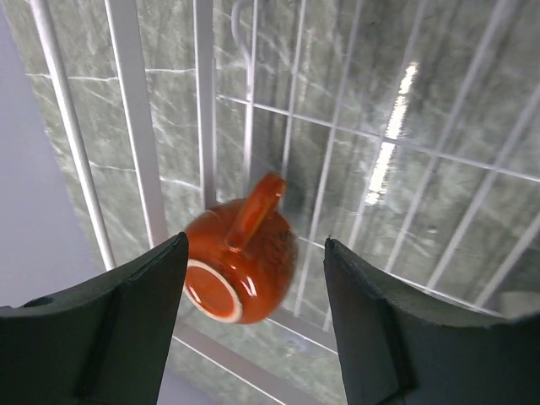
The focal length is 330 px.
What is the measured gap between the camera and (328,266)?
14.0cm

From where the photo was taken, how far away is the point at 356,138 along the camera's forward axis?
0.221m

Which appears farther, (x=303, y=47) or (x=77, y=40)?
(x=77, y=40)

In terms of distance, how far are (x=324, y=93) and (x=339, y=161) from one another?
49mm

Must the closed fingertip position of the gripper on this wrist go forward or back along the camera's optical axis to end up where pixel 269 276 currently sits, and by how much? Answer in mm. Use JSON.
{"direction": "forward", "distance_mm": 49}

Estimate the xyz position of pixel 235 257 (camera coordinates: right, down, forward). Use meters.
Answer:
(-0.019, 0.031, 0.192)

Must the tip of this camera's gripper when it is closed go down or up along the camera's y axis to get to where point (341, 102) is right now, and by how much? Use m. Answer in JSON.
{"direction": "up", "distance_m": 0.084}

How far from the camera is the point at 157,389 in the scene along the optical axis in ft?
0.366

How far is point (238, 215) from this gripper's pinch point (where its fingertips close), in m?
0.053

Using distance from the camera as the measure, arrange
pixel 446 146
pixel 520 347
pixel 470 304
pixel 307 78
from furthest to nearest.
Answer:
pixel 470 304 → pixel 307 78 → pixel 446 146 → pixel 520 347

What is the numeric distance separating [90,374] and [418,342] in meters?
0.067

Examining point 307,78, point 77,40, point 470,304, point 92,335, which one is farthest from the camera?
point 77,40

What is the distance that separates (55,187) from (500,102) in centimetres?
50.5

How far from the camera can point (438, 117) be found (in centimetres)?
19.0

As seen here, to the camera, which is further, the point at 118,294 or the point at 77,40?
the point at 77,40

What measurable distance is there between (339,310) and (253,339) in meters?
0.336

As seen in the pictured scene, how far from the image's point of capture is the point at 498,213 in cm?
20.0

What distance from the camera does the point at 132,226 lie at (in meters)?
0.429

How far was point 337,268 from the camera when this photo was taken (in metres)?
0.125

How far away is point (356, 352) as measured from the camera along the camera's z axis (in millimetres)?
96

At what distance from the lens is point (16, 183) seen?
1.347 ft

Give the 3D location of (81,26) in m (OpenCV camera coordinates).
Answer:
(-0.168, -0.159, 0.292)

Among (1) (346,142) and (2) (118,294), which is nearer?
(2) (118,294)

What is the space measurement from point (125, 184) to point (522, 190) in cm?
37.3

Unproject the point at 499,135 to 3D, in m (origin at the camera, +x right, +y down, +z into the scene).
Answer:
(0.127, -0.038, 0.179)

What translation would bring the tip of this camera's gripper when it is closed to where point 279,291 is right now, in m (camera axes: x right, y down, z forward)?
(0.013, 0.037, 0.057)

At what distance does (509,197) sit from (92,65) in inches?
14.01
